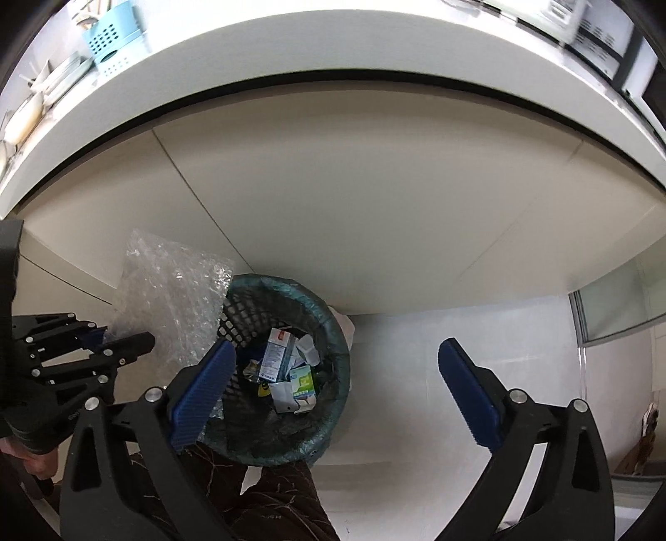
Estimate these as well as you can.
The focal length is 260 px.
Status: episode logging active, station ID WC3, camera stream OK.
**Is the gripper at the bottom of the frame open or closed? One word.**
Open

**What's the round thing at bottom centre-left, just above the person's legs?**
a lined trash bin

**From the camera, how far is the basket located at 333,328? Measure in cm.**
34.0 centimetres

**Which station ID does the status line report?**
WC3

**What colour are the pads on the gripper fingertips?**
The pads are dark blue.

